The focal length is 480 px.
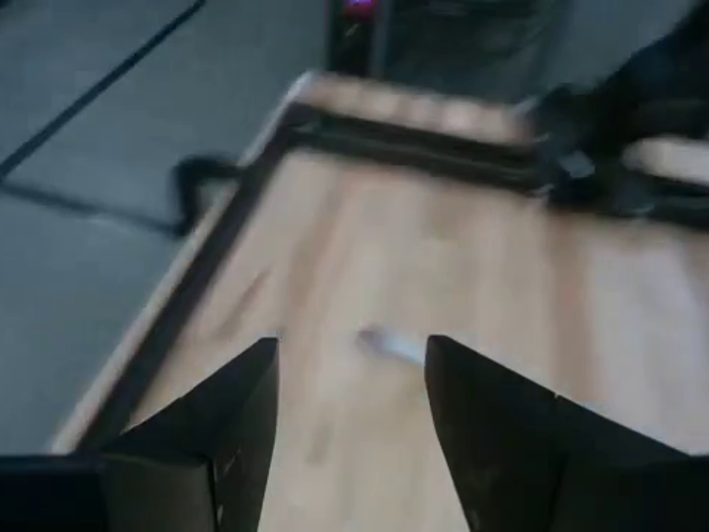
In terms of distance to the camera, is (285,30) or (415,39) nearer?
(415,39)

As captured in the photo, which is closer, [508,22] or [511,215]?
[511,215]

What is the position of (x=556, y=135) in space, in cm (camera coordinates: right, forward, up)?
(25.1, 62.1, 16.4)

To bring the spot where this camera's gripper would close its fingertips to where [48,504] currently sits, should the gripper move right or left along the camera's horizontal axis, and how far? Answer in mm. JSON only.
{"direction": "left", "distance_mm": 23}

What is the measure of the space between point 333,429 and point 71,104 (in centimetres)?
233.7

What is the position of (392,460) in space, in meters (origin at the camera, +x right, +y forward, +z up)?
(0.027, 0.358, -0.145)

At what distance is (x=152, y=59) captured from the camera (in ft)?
7.973

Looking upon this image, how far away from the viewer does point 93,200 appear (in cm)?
170.7

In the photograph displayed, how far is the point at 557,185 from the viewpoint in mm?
561

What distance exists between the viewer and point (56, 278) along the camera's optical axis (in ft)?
4.780

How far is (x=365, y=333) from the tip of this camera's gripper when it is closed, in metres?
0.323

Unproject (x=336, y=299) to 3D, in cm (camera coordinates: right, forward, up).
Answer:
(-1.8, 45.3, -3.1)

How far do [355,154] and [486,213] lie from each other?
0.176 m

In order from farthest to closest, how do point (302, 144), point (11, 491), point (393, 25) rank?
point (393, 25) > point (302, 144) > point (11, 491)

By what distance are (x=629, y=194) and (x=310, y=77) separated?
0.461m

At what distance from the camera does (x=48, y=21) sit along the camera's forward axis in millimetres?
2636

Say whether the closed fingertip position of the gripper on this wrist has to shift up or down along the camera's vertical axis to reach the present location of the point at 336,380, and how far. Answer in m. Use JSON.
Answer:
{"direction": "down", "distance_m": 0.075}

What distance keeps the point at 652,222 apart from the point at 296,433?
0.470 metres

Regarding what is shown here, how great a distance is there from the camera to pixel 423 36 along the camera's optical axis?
2469 mm

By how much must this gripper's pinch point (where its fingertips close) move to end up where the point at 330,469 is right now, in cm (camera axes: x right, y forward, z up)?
(-1.9, 23.7, -12.8)

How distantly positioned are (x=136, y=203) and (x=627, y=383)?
1.693m

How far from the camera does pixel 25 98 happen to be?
2.108m

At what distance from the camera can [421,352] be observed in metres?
0.424

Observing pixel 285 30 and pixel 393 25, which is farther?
pixel 285 30

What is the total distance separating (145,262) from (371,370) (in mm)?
1336

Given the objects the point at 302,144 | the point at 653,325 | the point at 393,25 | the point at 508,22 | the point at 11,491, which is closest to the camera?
the point at 11,491

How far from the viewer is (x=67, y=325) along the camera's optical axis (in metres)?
1.348
